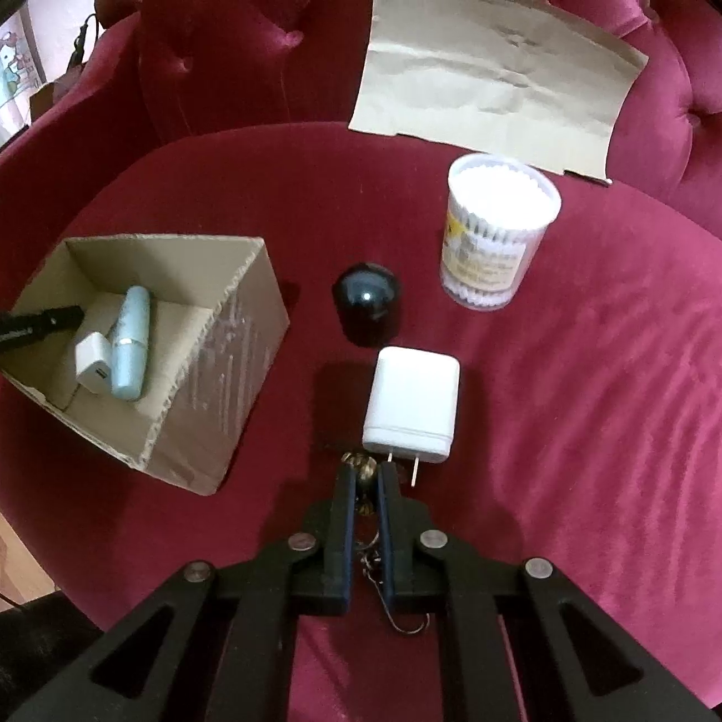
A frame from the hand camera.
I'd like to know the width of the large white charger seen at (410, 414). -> That'd be about 1.7in.
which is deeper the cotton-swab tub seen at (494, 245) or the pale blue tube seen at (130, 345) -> That would be the pale blue tube.
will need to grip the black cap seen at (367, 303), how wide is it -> I'd say 1.4in.
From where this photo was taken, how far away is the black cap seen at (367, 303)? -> 6.7in, roughly.
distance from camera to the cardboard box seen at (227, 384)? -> It's roughly 5.9in from the lens.
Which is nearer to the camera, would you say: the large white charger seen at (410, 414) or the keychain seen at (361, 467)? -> The keychain is in front.
